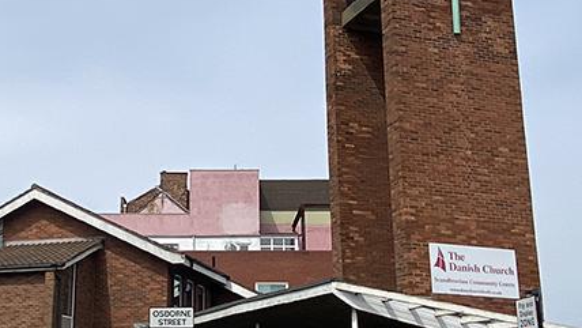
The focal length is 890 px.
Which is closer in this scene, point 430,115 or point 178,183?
point 430,115

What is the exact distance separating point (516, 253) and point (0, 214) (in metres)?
18.0

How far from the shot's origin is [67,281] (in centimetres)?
2548

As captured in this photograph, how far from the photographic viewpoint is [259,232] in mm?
56330

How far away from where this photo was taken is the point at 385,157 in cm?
1977

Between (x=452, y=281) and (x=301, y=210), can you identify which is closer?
(x=452, y=281)

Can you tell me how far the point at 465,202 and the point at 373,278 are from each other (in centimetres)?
280

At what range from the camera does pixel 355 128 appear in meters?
19.5

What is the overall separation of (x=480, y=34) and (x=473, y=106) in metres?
1.57

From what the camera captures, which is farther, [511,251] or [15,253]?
[15,253]

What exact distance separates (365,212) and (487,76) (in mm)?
3673

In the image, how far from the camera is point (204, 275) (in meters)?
29.7

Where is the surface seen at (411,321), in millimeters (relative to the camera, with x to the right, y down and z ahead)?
(1938, 2589, 14964)

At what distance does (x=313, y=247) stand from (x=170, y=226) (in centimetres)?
916

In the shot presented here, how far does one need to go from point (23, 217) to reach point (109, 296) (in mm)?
4445

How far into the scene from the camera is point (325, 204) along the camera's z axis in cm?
5693

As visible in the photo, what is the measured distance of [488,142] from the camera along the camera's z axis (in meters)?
17.6

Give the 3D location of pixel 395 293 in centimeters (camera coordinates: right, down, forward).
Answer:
(170, 216, 1520)

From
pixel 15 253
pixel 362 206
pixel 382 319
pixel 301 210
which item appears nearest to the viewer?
pixel 382 319

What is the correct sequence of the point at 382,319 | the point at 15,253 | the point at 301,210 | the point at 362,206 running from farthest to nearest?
the point at 301,210
the point at 15,253
the point at 362,206
the point at 382,319

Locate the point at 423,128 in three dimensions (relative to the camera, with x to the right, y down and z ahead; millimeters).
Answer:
(2424, -655, 17035)

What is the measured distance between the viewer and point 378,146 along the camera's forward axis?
64.8ft

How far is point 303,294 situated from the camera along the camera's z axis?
50.1 feet
